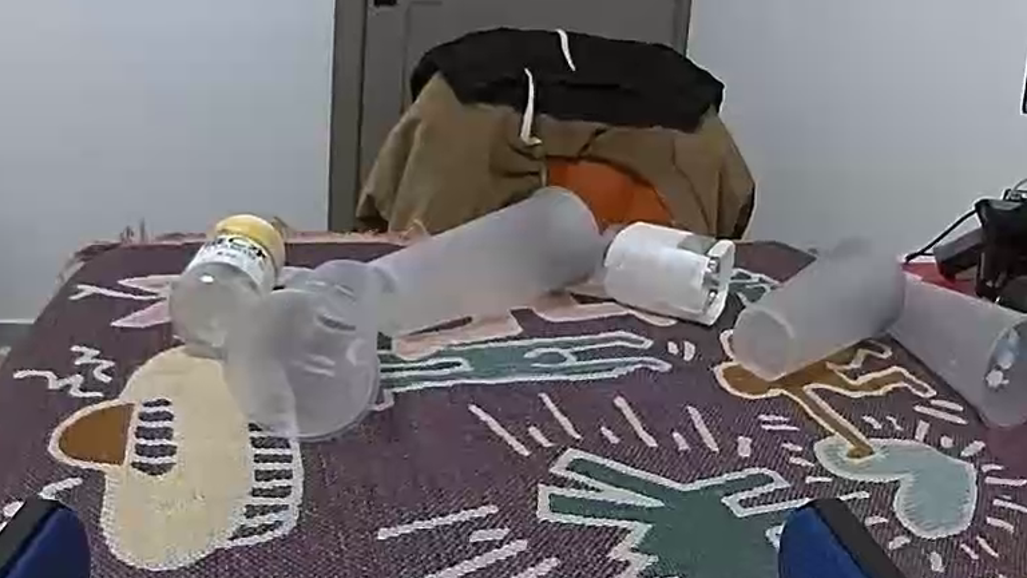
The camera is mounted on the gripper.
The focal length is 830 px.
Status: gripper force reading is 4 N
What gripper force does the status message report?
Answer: 4 N
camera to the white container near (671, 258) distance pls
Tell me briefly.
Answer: Somewhere near 0.622 m.
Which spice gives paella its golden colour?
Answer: Saffron gives paella its golden colour.
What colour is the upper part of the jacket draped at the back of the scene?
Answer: The upper part of the jacket is black.
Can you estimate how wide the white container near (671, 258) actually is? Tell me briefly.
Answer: Looks like 0.070 m.
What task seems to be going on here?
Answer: Picking up or sorting cups and bottles
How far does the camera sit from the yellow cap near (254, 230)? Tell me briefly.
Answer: About 0.608 m.
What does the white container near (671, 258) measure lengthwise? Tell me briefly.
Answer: Looks like 0.104 m.
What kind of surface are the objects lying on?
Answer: They are lying on a table covered with a patterned woven cloth.
